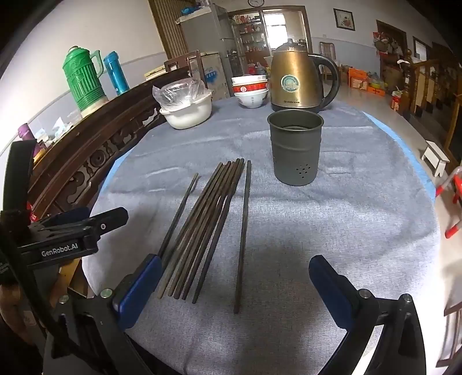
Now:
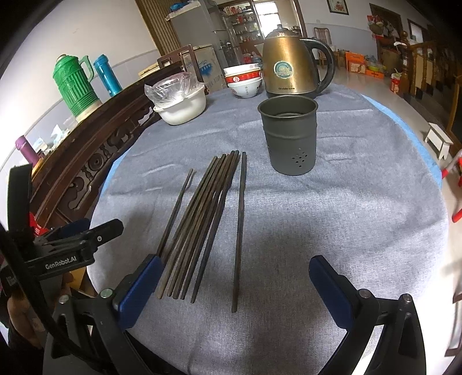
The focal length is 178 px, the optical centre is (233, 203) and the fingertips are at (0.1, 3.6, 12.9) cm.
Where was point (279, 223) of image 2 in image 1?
[281, 230]
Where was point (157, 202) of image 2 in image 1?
[160, 203]
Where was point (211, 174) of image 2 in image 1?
[216, 179]
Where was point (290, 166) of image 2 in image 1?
[293, 176]
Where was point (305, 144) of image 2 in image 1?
[309, 156]
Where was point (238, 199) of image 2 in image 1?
[242, 205]
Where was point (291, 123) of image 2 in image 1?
[298, 136]
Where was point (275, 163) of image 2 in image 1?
[278, 173]
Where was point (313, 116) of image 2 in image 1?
[318, 131]
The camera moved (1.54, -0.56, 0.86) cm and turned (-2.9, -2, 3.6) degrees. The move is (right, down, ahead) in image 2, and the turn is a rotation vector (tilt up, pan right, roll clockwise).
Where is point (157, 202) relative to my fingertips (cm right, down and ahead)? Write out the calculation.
Same point in image 1: (160, 203)
Lens distortion: too large to triangulate
Depth ≈ 30.5 cm
Right of the camera ≈ -14.0 cm
Down from the camera ≈ -0.2 cm
Offset = (right, down, depth) − fingertips = (-14.0, -0.2, 30.5) − (0.1, 3.6, 12.9) = (-14.1, -3.8, 17.6) cm
Between the fingers? no
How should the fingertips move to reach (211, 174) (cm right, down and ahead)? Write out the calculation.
Same point in image 1: (216, 179)
Lens distortion: small
With the camera's turn undone = (216, 179) rotated by (2.9, 2, -3.6) degrees = (220, 171)
Disparity in x = 220 − 211 = 9 px, too small to triangulate
Depth ≈ 29.7 cm
Right of the camera = (x − centre x) × depth ÷ focal length = (211 − 233) × 29.7 ÷ 178 = -3.7 cm
Down from the camera = (y − centre y) × depth ÷ focal length = (174 − 203) × 29.7 ÷ 178 = -4.8 cm
Offset = (right, down, depth) − fingertips = (-3.7, -4.8, 29.7) − (0.1, 3.6, 12.9) = (-3.8, -8.4, 16.8) cm
Between the fingers? no
